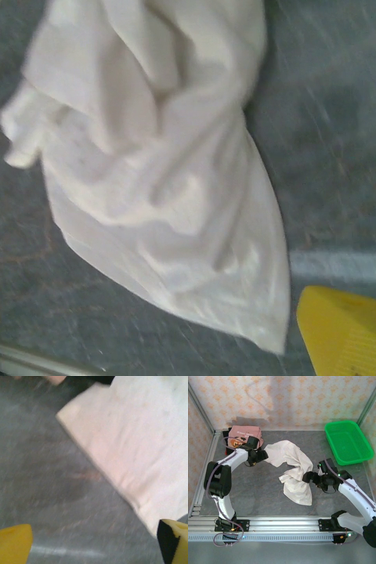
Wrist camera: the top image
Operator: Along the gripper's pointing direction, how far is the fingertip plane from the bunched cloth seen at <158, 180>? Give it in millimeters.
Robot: about 95mm
